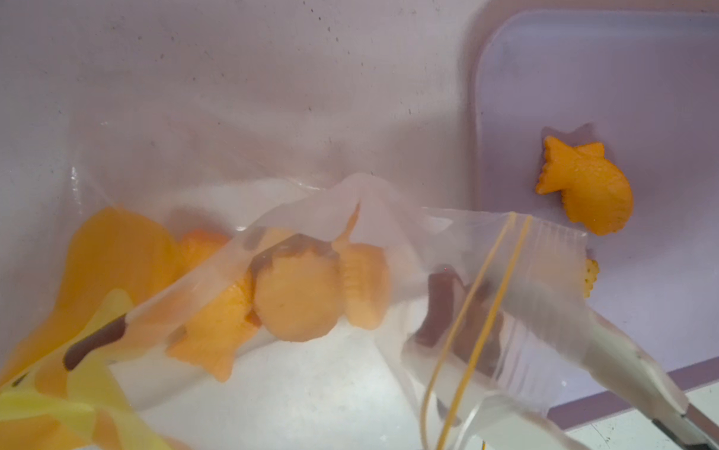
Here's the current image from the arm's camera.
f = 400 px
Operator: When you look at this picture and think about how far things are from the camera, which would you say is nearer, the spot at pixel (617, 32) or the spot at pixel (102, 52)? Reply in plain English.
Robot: It's the spot at pixel (102, 52).
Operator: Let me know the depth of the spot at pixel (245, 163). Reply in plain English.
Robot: The spot at pixel (245, 163) sits about 0.188 m away.
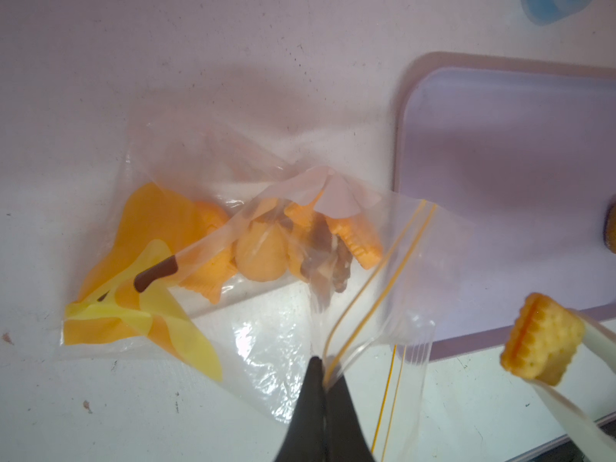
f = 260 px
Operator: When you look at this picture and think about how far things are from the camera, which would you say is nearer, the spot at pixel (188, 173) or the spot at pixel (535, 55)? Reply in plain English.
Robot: It's the spot at pixel (188, 173).
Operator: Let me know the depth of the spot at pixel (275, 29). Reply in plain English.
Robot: The spot at pixel (275, 29) sits about 0.153 m away.
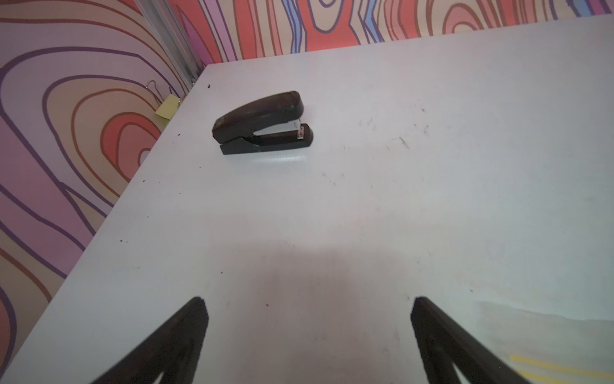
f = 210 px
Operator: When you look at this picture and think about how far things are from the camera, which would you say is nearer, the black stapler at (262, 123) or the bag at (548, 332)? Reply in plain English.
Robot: It's the bag.
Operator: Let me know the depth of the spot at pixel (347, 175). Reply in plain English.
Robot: The spot at pixel (347, 175) sits about 0.205 m away.
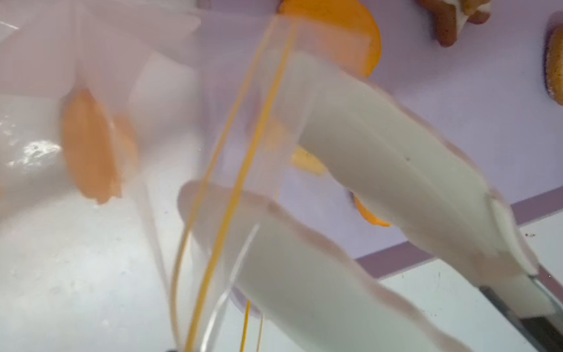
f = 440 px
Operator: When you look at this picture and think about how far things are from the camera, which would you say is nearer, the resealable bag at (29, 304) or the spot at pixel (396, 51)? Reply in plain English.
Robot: It's the resealable bag at (29, 304).
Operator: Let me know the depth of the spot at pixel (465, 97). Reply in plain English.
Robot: The spot at pixel (465, 97) sits about 0.303 m away.
